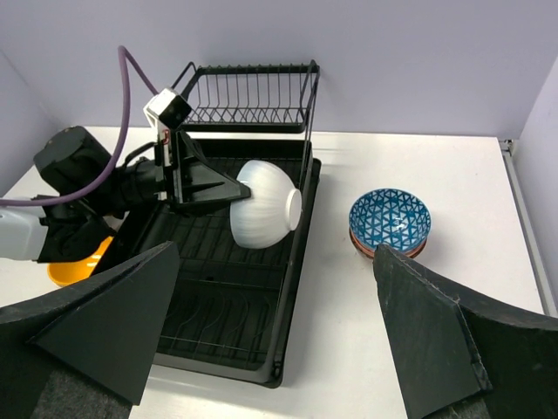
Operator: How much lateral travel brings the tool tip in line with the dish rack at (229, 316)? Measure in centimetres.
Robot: Left: 7.9cm.
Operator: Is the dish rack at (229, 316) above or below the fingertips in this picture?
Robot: Below.
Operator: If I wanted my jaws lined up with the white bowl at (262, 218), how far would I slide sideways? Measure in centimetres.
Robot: Left: 2.4cm.
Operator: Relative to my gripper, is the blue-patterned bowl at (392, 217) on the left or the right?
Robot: Right.
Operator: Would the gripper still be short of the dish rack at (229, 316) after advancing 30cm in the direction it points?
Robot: No.
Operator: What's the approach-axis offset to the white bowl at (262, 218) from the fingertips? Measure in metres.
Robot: Around 0.175m.
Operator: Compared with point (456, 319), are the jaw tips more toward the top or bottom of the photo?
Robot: Top.
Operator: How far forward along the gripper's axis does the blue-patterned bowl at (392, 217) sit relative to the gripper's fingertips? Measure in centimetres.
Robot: Around 26.6cm.
